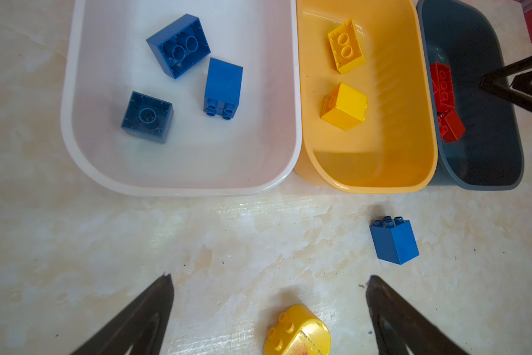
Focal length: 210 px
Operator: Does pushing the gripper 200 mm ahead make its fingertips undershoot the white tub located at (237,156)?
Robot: nope
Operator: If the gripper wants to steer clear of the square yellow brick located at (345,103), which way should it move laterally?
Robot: left
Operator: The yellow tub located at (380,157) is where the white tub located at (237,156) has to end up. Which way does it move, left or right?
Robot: right
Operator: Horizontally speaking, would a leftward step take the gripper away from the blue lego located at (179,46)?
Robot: nope
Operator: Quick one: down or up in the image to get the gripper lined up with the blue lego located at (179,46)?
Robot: up
